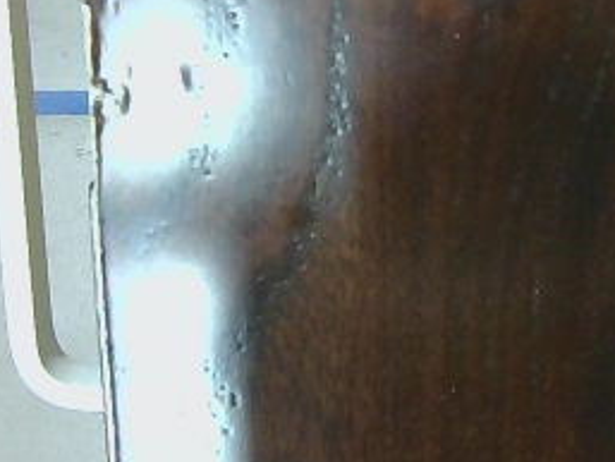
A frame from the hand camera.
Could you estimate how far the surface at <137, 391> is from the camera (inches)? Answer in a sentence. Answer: The depth of the surface at <137, 391> is 10.0in.
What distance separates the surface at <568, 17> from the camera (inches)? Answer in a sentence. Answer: Looking through the camera, the surface at <568, 17> is about 8.6in away.
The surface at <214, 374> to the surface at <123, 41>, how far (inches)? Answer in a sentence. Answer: distance from the surface at <214, 374> to the surface at <123, 41> is roughly 2.9in
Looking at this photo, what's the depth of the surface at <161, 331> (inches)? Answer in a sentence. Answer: The distance between the lens and the surface at <161, 331> is 9.8in.
